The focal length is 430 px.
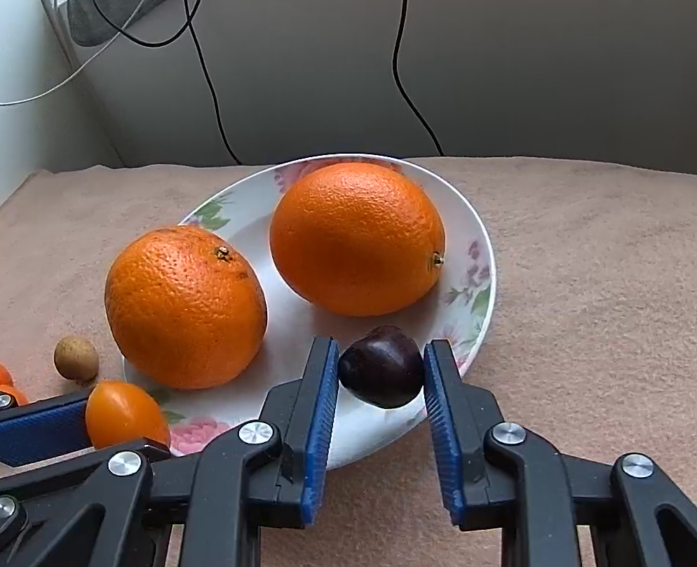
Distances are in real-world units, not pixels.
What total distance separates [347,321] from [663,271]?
0.159 meters

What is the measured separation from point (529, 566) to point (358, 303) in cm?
12.9

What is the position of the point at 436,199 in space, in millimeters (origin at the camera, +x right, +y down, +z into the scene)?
(42, -40, 202)

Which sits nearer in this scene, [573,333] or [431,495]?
[431,495]

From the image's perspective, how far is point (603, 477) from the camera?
0.225ft

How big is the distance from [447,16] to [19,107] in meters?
0.549

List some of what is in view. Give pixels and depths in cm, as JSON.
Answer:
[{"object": "pink cloth", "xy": [654, 290], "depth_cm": 16.8}]

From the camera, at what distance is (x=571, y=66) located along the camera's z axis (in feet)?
0.986

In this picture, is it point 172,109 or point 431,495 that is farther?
point 172,109

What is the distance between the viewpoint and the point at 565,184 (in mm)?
227

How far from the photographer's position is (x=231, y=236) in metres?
0.241

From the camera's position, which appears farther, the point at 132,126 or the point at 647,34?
the point at 132,126

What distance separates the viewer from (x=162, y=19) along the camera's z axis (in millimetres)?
383

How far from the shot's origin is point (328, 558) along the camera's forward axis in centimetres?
13.8

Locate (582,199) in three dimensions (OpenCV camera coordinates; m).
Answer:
(0.133, -0.046, 0.216)

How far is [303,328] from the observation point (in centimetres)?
20.6

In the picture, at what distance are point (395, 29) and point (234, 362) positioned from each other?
31.0 centimetres

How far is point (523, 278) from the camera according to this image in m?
0.196
